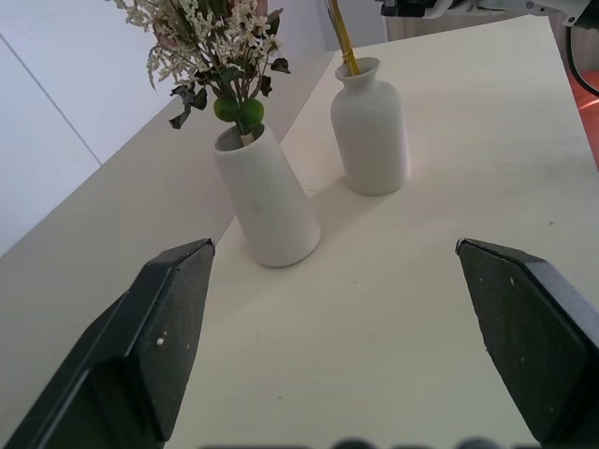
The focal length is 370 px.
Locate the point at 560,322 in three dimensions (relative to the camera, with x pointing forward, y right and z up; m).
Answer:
(0.063, 0.045, -0.017)

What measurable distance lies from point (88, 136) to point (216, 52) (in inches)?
22.43

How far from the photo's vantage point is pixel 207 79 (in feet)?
0.97

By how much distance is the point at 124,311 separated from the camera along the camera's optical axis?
0.07 meters

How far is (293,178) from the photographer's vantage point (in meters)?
0.35

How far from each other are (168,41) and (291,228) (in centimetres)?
19.0

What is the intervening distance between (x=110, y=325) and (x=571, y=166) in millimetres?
443

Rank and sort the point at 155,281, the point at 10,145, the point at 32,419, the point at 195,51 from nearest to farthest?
the point at 32,419 → the point at 155,281 → the point at 195,51 → the point at 10,145

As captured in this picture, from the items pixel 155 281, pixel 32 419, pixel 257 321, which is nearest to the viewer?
pixel 32 419

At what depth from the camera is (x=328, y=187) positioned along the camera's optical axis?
46.2 centimetres

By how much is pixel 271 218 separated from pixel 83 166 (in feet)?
1.81

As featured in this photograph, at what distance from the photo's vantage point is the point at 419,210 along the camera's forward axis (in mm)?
389

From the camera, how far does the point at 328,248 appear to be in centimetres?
38.8

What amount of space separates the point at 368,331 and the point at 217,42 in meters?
0.25

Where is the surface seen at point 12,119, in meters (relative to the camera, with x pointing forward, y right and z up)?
(0.594, -0.468, 0.176)

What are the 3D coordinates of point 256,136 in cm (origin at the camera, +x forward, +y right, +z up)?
(33.8, -3.9, 8.3)

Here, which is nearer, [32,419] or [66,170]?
[32,419]

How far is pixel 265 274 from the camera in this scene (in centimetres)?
38.8

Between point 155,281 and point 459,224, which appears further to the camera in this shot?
point 459,224

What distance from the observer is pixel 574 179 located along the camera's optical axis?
0.36m

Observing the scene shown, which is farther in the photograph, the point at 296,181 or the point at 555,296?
the point at 296,181

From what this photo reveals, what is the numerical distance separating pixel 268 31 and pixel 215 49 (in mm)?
55

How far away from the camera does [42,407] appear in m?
0.05
